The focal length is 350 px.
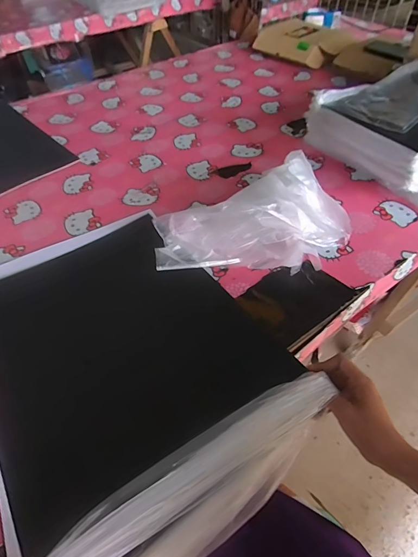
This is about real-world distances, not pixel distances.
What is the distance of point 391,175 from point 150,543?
75.7cm

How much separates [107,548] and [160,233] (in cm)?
48.8

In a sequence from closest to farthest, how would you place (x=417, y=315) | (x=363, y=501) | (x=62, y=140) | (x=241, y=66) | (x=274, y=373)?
(x=274, y=373) < (x=62, y=140) < (x=363, y=501) < (x=241, y=66) < (x=417, y=315)

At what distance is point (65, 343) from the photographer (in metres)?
0.592

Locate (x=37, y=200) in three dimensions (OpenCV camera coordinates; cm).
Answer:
(-41.0, -18.7, 82.4)

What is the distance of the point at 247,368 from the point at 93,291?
308 mm

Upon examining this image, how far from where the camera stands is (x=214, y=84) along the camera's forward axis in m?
1.247

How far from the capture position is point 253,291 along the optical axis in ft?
2.025

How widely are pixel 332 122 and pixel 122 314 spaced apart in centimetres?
63.2

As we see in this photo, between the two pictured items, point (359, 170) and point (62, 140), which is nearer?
point (359, 170)

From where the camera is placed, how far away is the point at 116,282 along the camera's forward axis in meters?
0.641

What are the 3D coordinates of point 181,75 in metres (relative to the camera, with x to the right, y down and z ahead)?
(-0.107, -0.777, 1.319)

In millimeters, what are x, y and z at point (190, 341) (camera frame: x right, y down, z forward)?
(-34, 116, 634)

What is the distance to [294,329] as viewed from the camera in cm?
56.5

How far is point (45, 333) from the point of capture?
577 millimetres

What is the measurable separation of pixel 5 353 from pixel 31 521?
0.778 feet

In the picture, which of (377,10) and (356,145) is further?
(377,10)

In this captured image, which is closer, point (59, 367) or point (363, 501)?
point (59, 367)

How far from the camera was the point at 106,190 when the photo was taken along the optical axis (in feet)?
2.767

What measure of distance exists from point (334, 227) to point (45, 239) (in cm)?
59.4

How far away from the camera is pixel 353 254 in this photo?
67.2 cm

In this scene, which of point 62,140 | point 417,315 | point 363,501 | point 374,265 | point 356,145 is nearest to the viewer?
point 374,265

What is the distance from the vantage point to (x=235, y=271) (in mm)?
647
